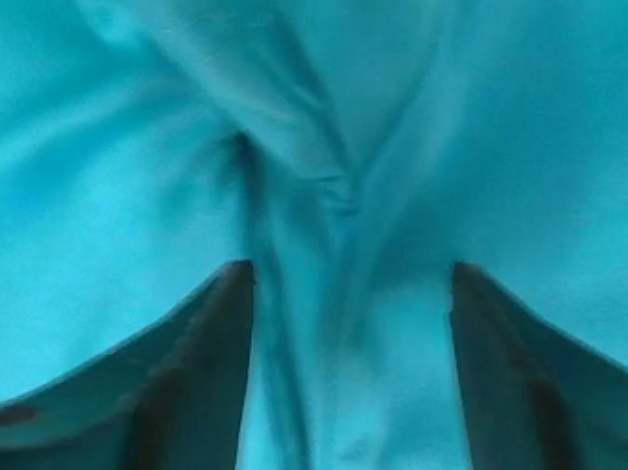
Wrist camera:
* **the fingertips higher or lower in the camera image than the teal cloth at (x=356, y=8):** lower
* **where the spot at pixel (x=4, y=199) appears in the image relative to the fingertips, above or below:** above
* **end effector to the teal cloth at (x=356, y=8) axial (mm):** 39
